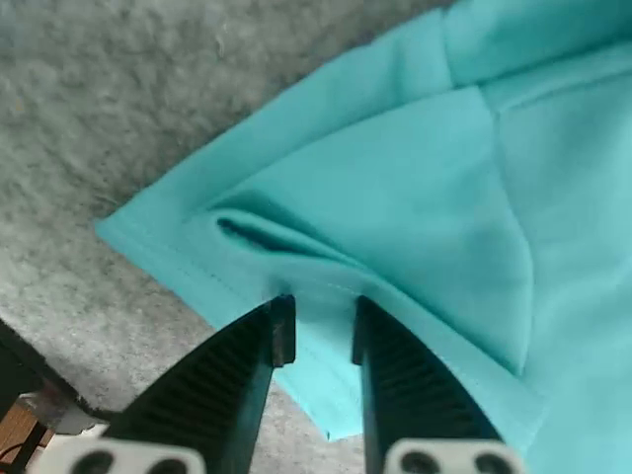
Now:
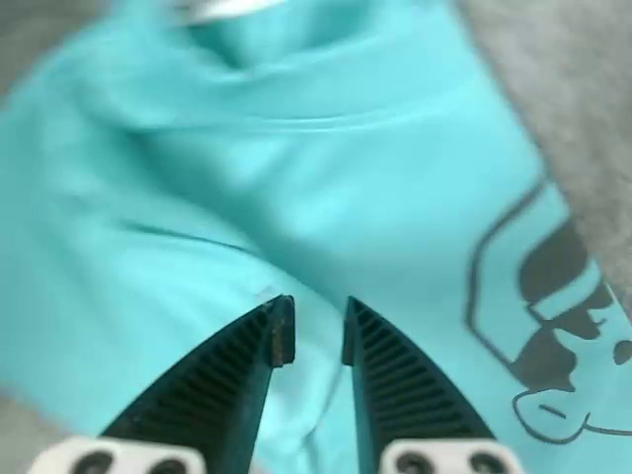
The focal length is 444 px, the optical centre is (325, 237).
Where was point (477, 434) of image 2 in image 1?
on the gripper
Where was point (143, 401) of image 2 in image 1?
on the gripper
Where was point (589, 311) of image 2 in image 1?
out of view
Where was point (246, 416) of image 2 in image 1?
on the gripper
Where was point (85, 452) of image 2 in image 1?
on the gripper
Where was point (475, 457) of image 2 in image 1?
on the gripper
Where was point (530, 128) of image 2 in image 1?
out of view
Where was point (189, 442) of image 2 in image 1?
on the gripper
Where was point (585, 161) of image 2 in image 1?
out of view
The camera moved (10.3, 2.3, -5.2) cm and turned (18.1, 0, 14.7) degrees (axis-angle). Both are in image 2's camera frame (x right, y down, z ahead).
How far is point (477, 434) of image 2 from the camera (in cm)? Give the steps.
Same point in image 1: it moves with the camera, so can't triangulate
Depth by eye ≈ 8.1 cm
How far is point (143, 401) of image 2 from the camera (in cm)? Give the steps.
Same point in image 1: it moves with the camera, so can't triangulate
Depth by eye ≈ 8.7 cm
